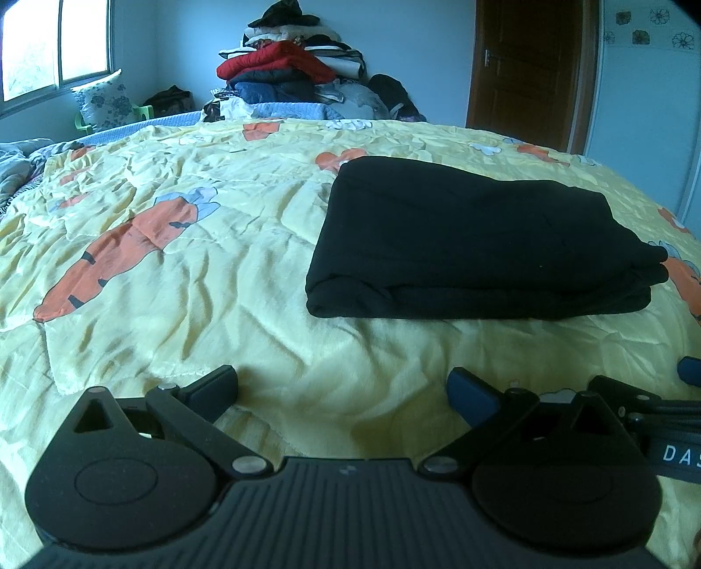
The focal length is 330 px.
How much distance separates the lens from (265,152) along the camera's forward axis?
44.2cm

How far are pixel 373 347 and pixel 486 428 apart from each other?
86 mm

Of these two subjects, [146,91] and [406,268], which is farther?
[146,91]

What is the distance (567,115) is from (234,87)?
2.369 meters

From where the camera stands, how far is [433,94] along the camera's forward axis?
2.011m

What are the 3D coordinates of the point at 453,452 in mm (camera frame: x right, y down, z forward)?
(24, 36, 64)

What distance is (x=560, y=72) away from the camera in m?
1.601

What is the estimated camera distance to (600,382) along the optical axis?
0.407ft

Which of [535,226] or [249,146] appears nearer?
[535,226]

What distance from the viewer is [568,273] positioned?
0.173m

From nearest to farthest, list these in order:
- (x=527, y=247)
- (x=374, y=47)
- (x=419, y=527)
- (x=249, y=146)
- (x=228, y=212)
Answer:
(x=419, y=527)
(x=527, y=247)
(x=228, y=212)
(x=249, y=146)
(x=374, y=47)

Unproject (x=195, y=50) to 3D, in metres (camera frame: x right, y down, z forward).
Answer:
(-1.248, -2.002, 1.894)

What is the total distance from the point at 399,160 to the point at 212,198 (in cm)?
19.5

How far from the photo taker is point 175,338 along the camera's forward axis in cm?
15.8

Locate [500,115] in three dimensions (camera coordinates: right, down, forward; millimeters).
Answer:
(1150, -1334, 1965)

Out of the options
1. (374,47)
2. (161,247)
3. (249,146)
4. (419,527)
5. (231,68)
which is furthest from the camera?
(374,47)

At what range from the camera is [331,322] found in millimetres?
168

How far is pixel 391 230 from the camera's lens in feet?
0.652

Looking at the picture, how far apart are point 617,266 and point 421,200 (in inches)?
6.37

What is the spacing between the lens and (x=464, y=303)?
0.543 feet

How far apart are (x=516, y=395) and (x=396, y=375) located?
62 mm

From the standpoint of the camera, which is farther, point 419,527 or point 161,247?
point 161,247

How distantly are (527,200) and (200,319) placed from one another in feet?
0.905
